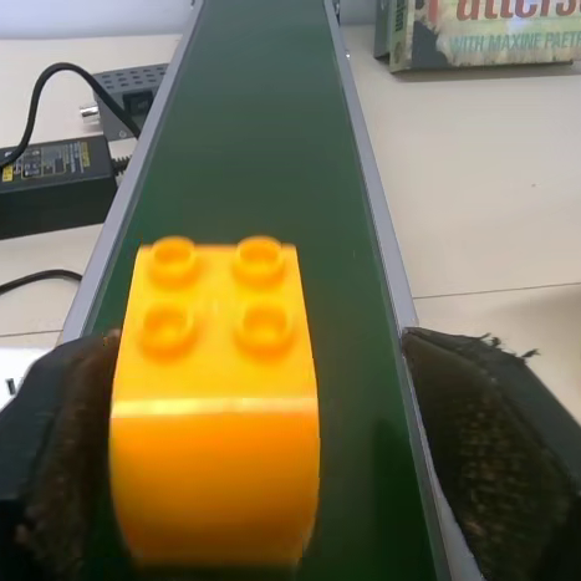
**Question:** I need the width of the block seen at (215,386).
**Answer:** 3.2 centimeters.

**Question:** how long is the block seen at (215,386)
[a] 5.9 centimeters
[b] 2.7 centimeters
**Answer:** a

